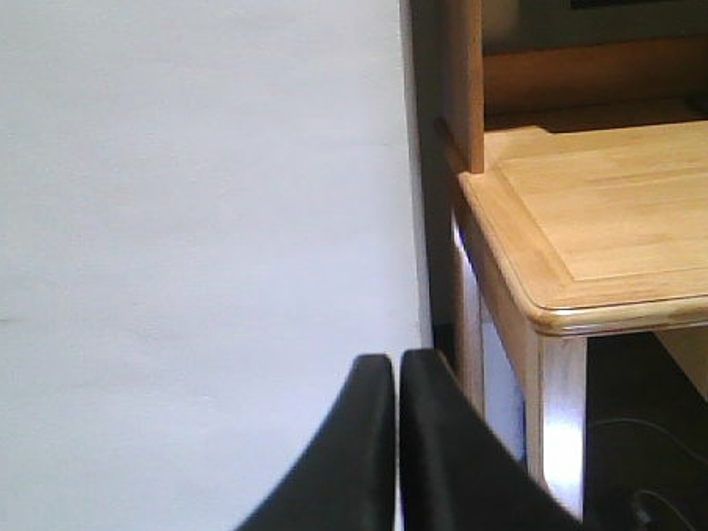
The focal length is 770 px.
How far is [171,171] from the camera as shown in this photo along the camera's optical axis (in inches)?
31.84

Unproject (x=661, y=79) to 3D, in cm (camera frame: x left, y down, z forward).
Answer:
(-40.8, -24.7, 100.2)

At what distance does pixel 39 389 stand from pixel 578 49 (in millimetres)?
772

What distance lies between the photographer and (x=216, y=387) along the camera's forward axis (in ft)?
3.039

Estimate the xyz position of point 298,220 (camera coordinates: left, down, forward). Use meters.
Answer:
(0.059, -0.049, 0.837)

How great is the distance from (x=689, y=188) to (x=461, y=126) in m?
0.250

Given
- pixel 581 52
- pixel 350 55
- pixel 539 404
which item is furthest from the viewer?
pixel 581 52

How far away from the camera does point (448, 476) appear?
0.084 meters

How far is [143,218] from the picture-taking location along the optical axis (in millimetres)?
830

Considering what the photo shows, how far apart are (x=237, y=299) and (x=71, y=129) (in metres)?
0.248

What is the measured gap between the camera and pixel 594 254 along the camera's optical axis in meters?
0.623

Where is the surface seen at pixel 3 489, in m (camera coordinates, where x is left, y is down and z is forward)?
(0.416, 0.266, 0.980)

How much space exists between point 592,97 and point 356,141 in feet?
1.274

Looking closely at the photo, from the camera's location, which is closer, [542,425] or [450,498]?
[450,498]

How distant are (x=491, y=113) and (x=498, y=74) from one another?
0.052m

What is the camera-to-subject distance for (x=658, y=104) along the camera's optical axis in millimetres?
984

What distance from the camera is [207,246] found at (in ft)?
2.780

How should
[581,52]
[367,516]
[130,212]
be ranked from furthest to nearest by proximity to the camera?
[581,52] > [130,212] > [367,516]

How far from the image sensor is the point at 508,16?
99.5 cm

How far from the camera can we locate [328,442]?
92 mm

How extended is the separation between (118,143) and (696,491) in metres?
1.136

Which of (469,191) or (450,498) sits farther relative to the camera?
(469,191)

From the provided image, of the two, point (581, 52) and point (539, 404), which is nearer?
point (539, 404)
